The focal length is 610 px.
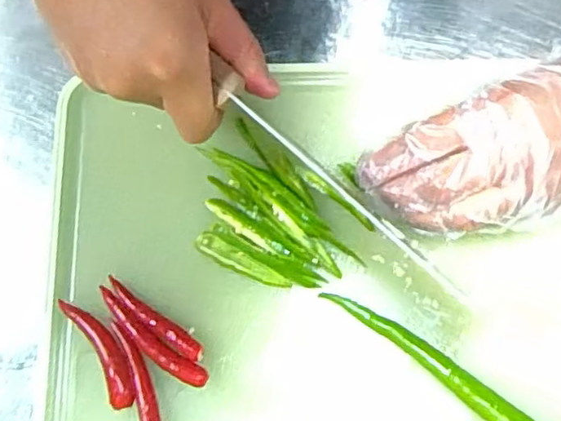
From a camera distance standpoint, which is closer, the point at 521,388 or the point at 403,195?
the point at 403,195

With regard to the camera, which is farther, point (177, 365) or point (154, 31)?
point (177, 365)

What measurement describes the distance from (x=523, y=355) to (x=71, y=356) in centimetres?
26.4

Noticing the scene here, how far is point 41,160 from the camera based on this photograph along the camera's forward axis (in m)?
1.069

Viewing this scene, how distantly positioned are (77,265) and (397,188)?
0.183m

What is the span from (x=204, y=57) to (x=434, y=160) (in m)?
0.119

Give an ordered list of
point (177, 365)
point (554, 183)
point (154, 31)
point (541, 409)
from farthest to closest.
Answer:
point (541, 409), point (177, 365), point (554, 183), point (154, 31)

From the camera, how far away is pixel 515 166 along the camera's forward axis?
28.4 cm

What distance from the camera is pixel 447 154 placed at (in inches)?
11.47

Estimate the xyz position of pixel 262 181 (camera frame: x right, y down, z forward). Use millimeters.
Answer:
(-11, -17, 345)

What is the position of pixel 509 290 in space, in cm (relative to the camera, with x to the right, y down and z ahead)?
(13.9, 4.9, 37.8)

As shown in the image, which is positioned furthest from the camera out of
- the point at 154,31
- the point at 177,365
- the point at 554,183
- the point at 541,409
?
the point at 541,409

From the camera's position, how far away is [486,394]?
0.317 metres

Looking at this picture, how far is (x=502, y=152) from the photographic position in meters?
0.284

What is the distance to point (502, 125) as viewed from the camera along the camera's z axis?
0.929 ft

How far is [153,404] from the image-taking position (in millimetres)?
323

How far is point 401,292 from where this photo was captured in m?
0.341

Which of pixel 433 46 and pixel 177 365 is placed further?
pixel 433 46

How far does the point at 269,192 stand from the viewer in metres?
0.344

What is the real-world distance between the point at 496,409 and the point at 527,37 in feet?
0.725

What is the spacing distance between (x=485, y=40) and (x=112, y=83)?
0.779ft

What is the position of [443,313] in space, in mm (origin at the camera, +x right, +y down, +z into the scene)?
(89, 56, 338)

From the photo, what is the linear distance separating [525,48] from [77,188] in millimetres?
283
